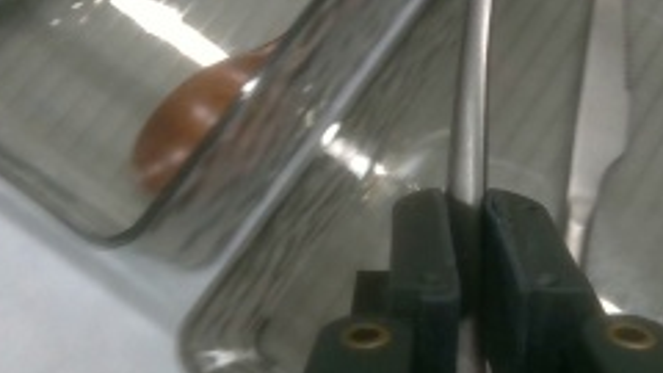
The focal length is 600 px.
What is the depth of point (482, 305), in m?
0.088
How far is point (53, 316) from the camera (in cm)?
21.6
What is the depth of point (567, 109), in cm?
24.2
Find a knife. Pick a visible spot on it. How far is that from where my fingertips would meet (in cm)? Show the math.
Where the fingertips would meet: pixel (458, 231), depth: about 11.2 cm
Knife: pixel (603, 98), depth: about 24.4 cm
Forward = object depth - fingertip depth = 24.4 - 11.2 = 13.2 cm
Right of the fingertips: about 6.9 cm
Down from the fingertips: about -4.6 cm
Total distance = sqrt(forward^2 + right^2 + down^2) = sqrt(13.2^2 + 6.9^2 + (-4.6)^2) = 15.6 cm
